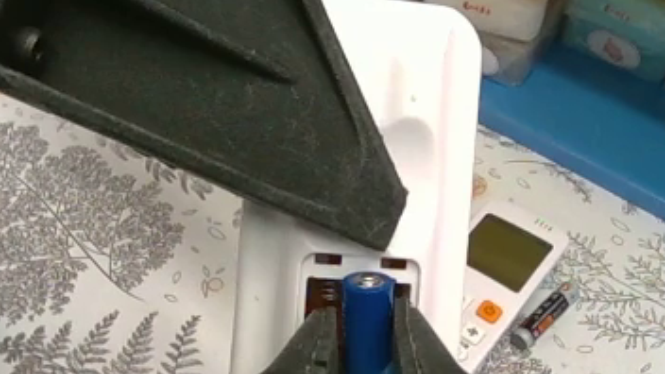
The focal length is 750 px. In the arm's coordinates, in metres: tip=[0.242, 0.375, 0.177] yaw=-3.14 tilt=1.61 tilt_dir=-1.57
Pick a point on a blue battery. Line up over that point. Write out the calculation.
Blue battery: pixel (365, 289)
Spot straight below the gripper: (366, 326)
Offset right in the picture ≈ 0.000 m
Offset up in the picture ≈ -0.001 m
Picture right, in the arm's axes = (cos(yaw), sin(yaw)) = (cos(-3.14), sin(-3.14)) = (-1.000, -0.002)
Picture up, in the arm's axes = (-sin(yaw), cos(yaw)) = (0.002, -1.000)
Move = offset right × picture right + offset up × picture up = 0.000 × (-1.000, -0.002) + (-0.001) × (0.002, -1.000) = (0.000, 0.001) m
Target = tip + move = (0.242, 0.375) + (0.000, 0.001) = (0.242, 0.376) m
Length of the move = √(0.000² + 0.001²) = 0.001 m
Already lined up (within 0.02 m)? 0.001 < 0.02, so yes
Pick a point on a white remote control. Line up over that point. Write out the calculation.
White remote control: pixel (516, 246)
Spot straight below the gripper: (366, 326)
Offset right in the picture ≈ 0.074 m
Offset up in the picture ≈ 0.144 m
Picture right, in the arm's axes = (cos(yaw), sin(yaw)) = (cos(-3.14), sin(-3.14)) = (-1.000, -0.002)
Picture up, in the arm's axes = (-sin(yaw), cos(yaw)) = (0.002, -1.000)
Move = offset right × picture right + offset up × picture up = 0.074 × (-1.000, -0.002) + 0.144 × (0.002, -1.000) = (-0.074, -0.144) m
Target = tip + move = (0.242, 0.375) + (-0.074, -0.144) = (0.168, 0.231) m
Length of the move = √((-0.074)² + (-0.144)²) = 0.162 m
Already lined up (within 0.02 m)? 0.162 ≥ 0.02, so no
